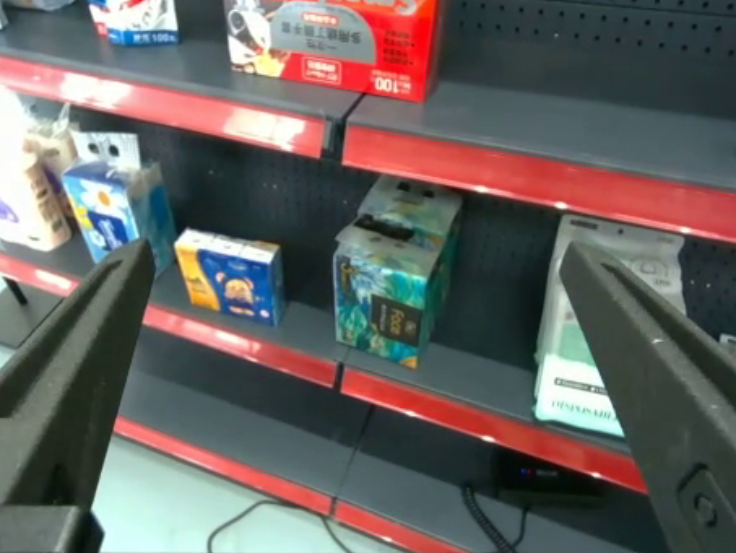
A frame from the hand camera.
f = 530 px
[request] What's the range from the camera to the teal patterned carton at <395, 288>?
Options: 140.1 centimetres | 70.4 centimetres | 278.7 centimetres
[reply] 70.4 centimetres
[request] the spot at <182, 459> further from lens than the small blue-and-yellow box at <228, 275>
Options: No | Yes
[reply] Yes
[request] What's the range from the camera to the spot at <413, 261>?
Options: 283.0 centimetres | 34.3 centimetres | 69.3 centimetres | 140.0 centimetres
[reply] 69.3 centimetres
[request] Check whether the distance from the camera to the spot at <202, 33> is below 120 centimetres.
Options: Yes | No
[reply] Yes
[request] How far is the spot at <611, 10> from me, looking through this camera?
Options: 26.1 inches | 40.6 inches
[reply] 26.1 inches
